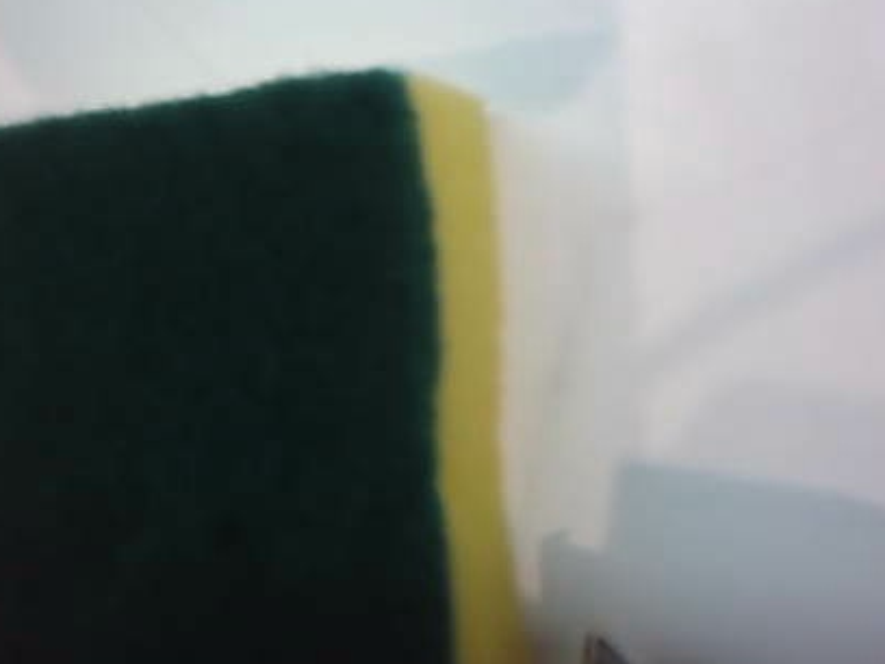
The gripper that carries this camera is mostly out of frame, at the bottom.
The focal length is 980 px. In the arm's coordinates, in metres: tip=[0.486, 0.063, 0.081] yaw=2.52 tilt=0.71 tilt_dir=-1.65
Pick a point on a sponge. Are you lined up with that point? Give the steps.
Sponge: pixel (176, 441)
Going straight down, the gripper lands at: (345, 601)
Offset right in the image ≈ -0.020 m
Offset up in the image ≈ 0.018 m
Image right, in the arm's axes = (cos(yaw), sin(yaw)) = (cos(2.52), sin(2.52)) = (-0.813, 0.582)
Image up, in the arm's axes = (-sin(yaw), cos(yaw)) = (-0.582, -0.813)
Move = offset right × image right + offset up × image up = -0.020 × (-0.813, 0.582) + 0.018 × (-0.582, -0.813) = (0.006, -0.026) m
Goal = tip + move = (0.486, 0.063) + (0.006, -0.026) = (0.492, 0.037) m
Distance to move = √(0.006² + (-0.026)²) = 0.027 m
Lined up (within 0.02 m)? 0.027 ≥ 0.02, so no
